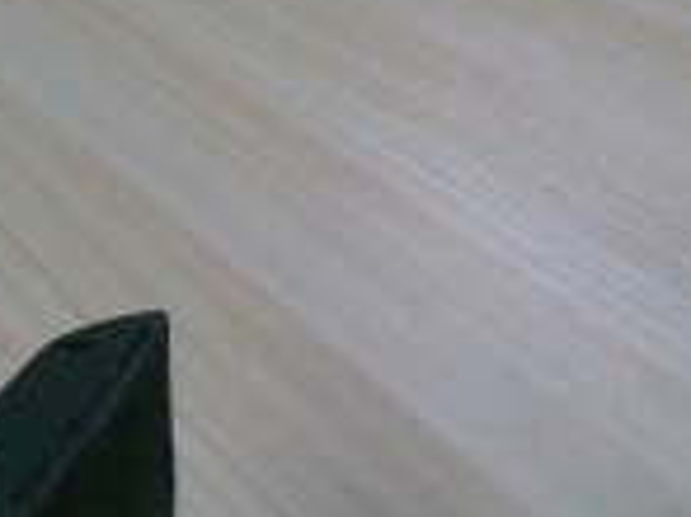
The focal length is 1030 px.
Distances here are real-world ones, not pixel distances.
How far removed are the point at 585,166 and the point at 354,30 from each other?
0.060 m

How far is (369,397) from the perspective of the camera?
0.488 ft

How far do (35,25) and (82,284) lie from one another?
0.082 metres

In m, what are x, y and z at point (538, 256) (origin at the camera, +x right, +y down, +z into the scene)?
(0.029, 0.000, 0.154)

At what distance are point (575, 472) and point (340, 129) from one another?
80 millimetres

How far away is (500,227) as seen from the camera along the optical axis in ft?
0.524

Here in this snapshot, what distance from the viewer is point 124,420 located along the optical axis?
82 mm

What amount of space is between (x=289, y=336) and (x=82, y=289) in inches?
1.68

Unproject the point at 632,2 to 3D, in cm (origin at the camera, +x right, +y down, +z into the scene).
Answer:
(5.1, -4.5, 18.0)

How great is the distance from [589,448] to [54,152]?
0.124m

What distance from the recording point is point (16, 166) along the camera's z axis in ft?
0.676

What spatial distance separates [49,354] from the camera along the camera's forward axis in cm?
8.8

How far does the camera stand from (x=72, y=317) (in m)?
0.177

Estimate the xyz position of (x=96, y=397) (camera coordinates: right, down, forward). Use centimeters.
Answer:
(-1.9, 1.1, 8.1)

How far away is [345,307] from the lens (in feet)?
0.524

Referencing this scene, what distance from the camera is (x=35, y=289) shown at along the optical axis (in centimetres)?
18.4

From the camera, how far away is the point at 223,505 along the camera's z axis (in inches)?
5.71
